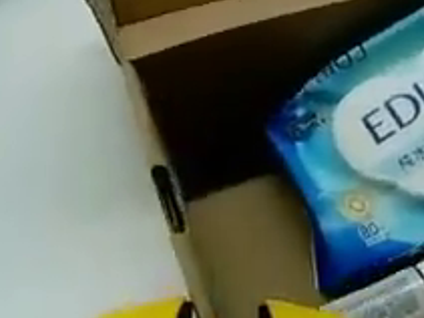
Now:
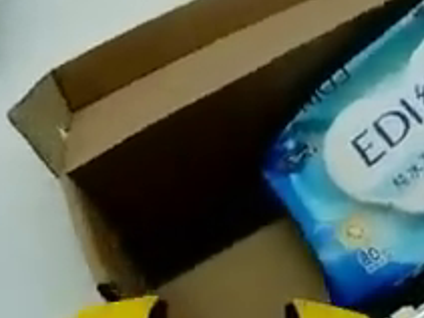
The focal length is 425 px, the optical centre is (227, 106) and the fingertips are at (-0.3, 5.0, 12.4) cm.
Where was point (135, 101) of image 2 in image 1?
[184, 21]
